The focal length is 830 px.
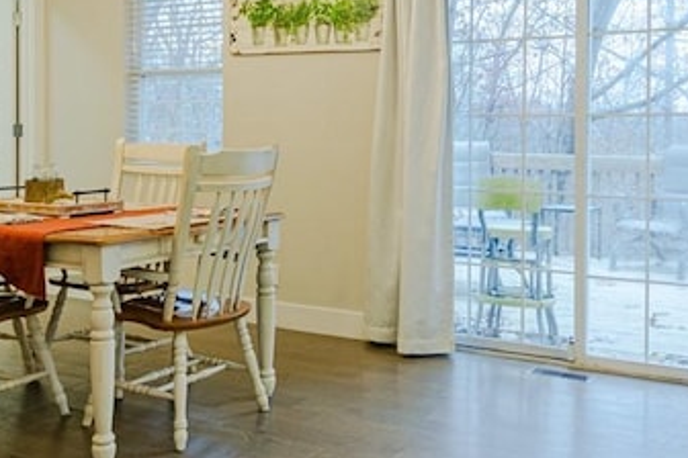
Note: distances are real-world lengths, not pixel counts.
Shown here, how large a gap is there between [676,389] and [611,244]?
68 cm

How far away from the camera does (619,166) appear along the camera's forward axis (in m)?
3.81

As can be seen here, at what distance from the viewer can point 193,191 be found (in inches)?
106

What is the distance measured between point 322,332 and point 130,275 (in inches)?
60.8

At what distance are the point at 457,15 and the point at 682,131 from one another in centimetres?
126

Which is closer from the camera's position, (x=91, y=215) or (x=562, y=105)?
(x=91, y=215)

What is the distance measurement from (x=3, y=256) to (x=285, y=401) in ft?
4.14

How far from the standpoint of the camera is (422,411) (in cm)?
333

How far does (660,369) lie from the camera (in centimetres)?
381

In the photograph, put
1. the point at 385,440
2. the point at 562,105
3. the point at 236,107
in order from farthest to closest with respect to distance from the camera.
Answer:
the point at 236,107, the point at 562,105, the point at 385,440

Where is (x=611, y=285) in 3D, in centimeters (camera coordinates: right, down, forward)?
(124, 26, 390)

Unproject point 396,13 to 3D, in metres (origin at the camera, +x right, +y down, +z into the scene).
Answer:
(0.27, -1.10, 4.11)

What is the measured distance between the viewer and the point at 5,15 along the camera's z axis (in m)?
5.48

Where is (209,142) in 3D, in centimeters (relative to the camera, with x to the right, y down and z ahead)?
(-83, -54, 511)

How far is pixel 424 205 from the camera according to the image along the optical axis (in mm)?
4101

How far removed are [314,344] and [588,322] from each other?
4.52 feet

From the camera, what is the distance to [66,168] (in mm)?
5582

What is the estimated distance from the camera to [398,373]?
12.7 ft

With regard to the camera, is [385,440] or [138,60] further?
[138,60]

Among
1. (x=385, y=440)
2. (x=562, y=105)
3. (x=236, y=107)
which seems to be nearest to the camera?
(x=385, y=440)

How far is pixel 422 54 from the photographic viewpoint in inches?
159

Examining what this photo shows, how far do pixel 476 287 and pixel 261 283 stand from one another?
139cm
